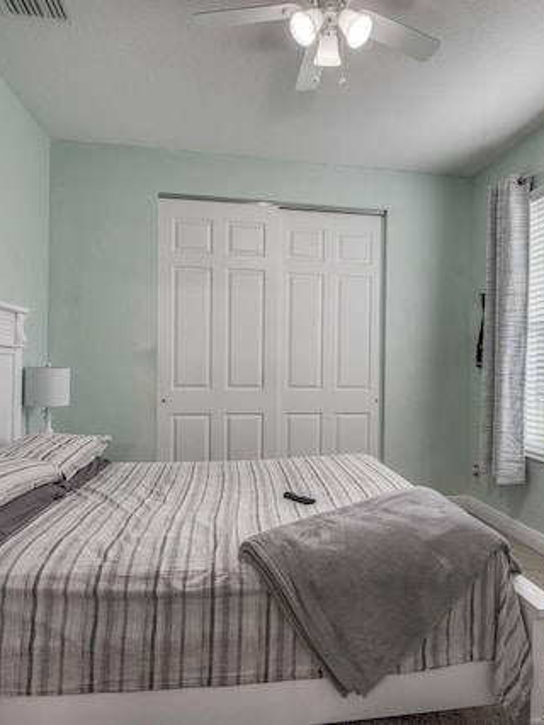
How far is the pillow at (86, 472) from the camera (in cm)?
212.9
